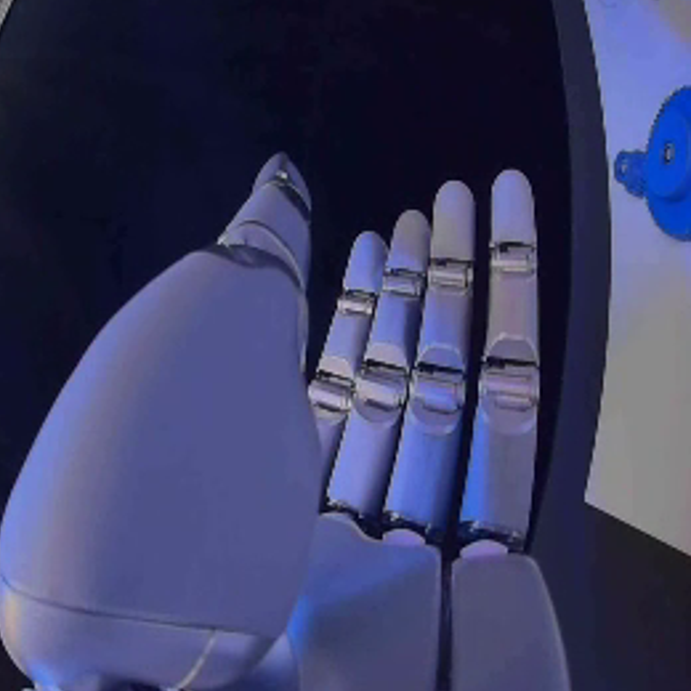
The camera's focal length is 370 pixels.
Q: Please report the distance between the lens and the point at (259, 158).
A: 586 millimeters
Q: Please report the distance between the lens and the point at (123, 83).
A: 625 millimeters
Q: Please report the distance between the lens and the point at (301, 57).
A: 594 millimeters
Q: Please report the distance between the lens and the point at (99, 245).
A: 594 millimeters
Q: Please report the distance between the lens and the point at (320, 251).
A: 565 millimeters
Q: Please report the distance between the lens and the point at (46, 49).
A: 664 millimeters
